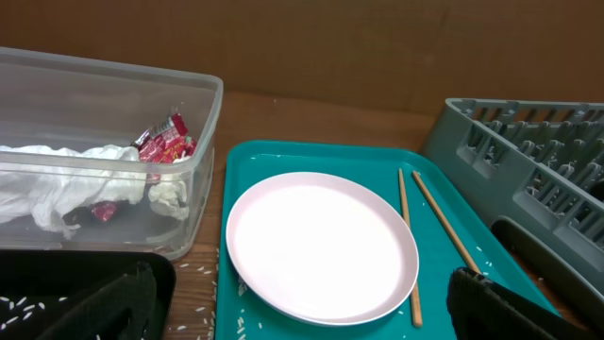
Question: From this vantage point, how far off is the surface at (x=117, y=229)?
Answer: Estimated at 10.4 inches.

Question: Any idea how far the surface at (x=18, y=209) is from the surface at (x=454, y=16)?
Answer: That's roughly 26.2 inches.

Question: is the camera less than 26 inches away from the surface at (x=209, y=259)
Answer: yes

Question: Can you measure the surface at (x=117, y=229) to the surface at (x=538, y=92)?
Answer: About 31.9 inches.

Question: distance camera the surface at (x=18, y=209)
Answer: It's roughly 9.8 inches from the lens.

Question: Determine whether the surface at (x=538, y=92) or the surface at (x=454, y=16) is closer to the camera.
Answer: The surface at (x=454, y=16) is in front.

